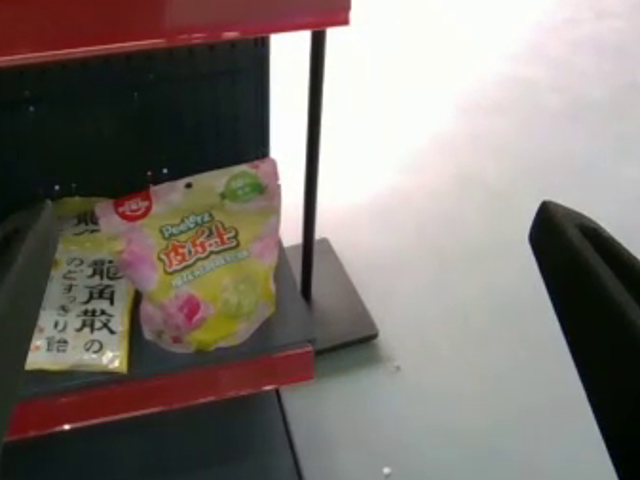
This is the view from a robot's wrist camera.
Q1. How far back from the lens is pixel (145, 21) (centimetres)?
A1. 36 centimetres

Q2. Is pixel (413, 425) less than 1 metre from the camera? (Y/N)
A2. N

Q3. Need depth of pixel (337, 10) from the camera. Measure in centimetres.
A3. 39 centimetres

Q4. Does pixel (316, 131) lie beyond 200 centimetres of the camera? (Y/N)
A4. N

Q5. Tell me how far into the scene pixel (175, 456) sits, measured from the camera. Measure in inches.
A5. 39 inches

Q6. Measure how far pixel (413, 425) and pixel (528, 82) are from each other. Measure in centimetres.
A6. 130 centimetres

